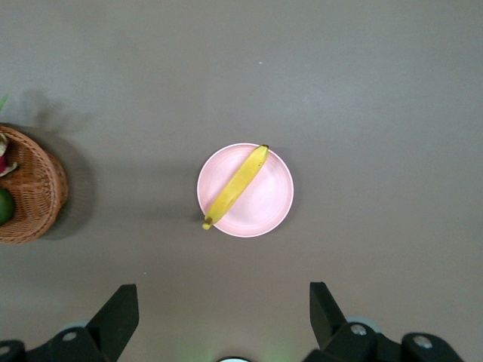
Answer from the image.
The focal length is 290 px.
Looking through the gripper camera, what's the vertical distance between the gripper's aim line and the banana? A rough figure will do. Answer: Nudge it 3 centimetres up.
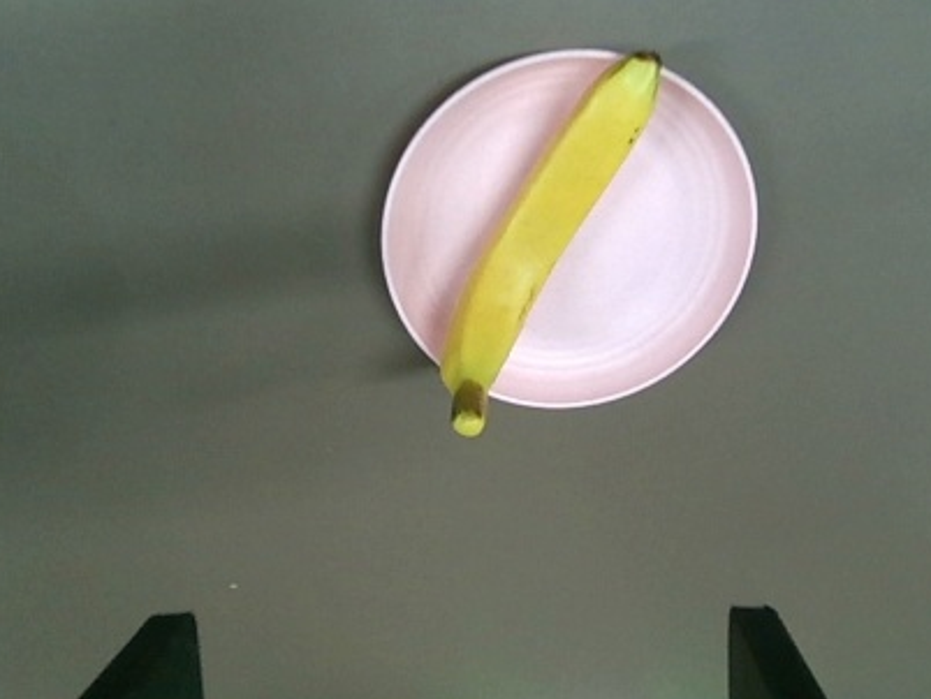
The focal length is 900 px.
Looking through the gripper camera, what's the vertical distance between the gripper's aim line and the pale pink plate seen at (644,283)? A rough figure will do. Answer: Nudge it 3 centimetres up.
